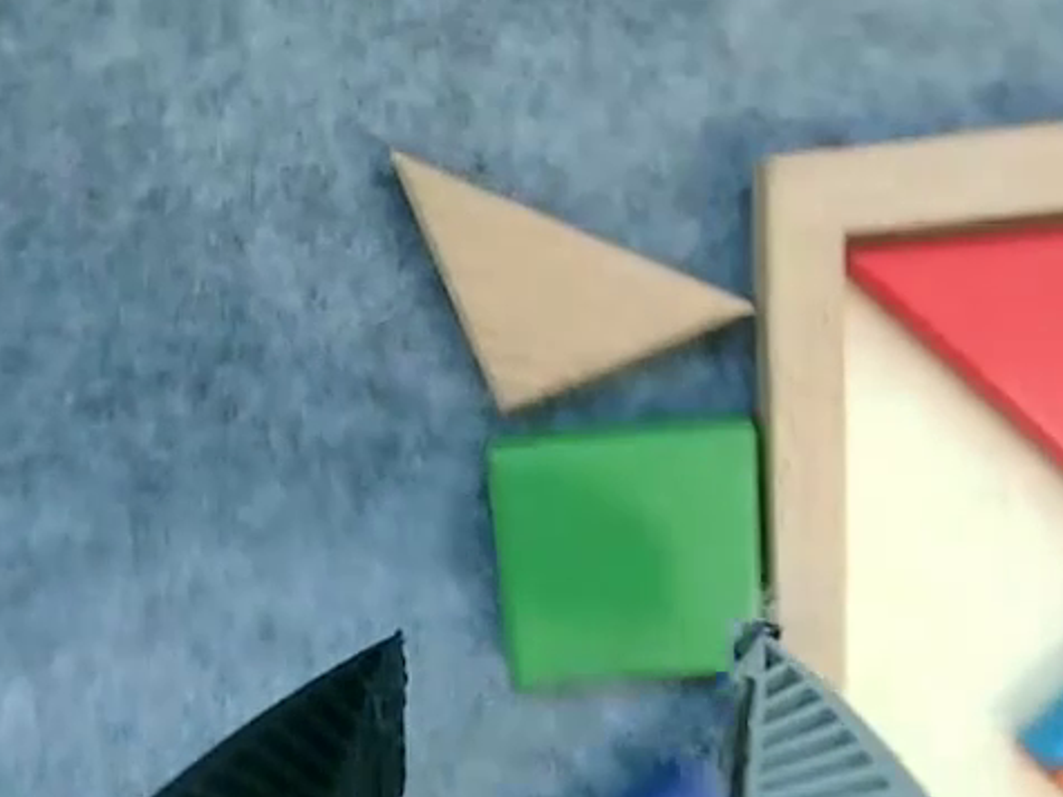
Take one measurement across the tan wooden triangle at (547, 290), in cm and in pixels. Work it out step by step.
Real span: about 2.4 cm
Edges: (498, 406), (575, 227)
Span in pixels = sqrt((575 - 498)^2 + (406 - 227)^2) = 195 px
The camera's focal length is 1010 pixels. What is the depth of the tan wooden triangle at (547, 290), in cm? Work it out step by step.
Depth = focal length * real span / span in pixels = 1010 * 2.4 / 195 = 12.4 cm
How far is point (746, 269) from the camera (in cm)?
13.3
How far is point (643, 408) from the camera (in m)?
0.139
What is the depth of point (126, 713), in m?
0.157
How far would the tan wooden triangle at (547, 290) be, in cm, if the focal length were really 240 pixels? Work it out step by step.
Depth = focal length * real span / span in pixels = 240 * 2.4 / 195 = 3.0 cm
